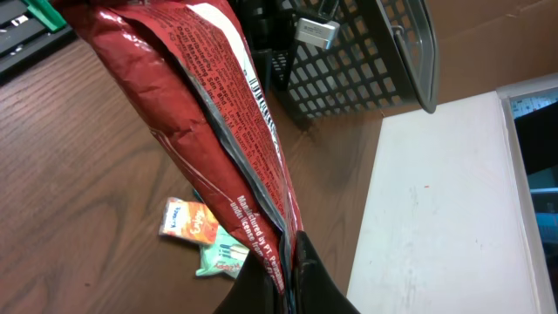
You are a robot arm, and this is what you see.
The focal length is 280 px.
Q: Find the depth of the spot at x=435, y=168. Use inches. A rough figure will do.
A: 32 inches
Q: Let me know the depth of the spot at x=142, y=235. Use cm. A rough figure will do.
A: 36 centimeters
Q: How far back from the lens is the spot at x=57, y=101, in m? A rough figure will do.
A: 0.32 meters
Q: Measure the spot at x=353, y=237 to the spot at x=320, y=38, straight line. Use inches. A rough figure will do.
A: 23 inches
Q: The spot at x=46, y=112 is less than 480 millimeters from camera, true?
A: yes
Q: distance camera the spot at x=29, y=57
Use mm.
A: 296 millimeters
